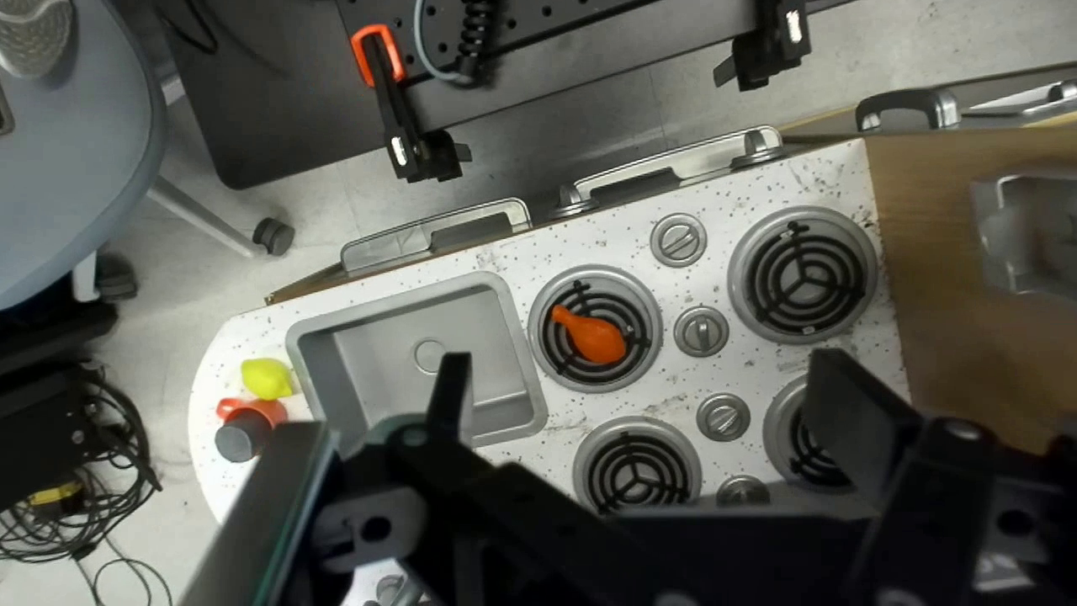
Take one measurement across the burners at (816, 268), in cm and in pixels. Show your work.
Actual size ≈ 13.7 cm
Opposite edges: (731, 301), (872, 248)
Size in pixels = √((872 - 731)² + (301 - 248)²) = 151 px
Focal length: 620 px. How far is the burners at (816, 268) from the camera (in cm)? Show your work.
Distance = focal length × actual size / size in pixels = 620 × 13.7 / 151 = 56.3 cm
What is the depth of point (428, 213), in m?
1.184
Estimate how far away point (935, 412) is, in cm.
57.8
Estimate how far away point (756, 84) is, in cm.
47.7
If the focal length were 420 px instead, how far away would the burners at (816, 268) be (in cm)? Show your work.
Distance = focal length × actual size / size in pixels = 420 × 13.7 / 151 = 38.1 cm
